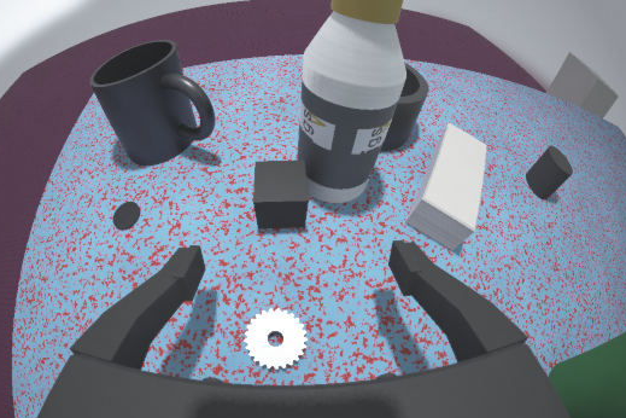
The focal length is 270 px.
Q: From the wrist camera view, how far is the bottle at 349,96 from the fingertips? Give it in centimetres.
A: 7
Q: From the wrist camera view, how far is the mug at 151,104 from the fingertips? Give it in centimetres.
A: 13
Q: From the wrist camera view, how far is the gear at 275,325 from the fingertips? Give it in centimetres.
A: 4
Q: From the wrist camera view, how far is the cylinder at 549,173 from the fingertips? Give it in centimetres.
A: 25
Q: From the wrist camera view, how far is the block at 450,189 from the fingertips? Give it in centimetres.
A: 11
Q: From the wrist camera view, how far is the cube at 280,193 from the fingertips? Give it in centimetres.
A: 4
